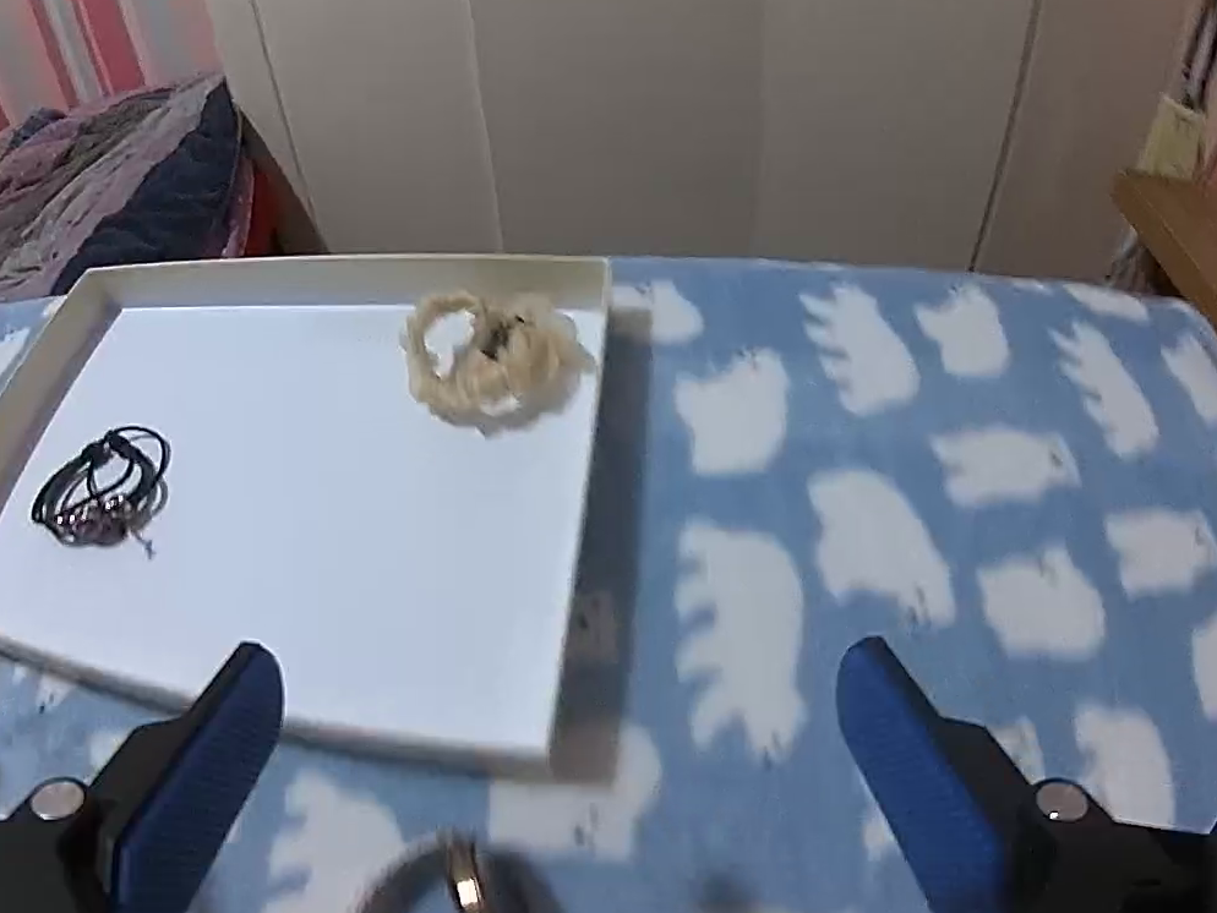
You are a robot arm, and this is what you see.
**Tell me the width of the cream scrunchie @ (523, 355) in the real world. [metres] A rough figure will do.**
0.09

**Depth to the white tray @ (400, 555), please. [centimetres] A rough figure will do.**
32

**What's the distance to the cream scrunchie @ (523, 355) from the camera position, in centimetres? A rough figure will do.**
36

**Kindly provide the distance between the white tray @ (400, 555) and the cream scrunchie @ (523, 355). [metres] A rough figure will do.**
0.11

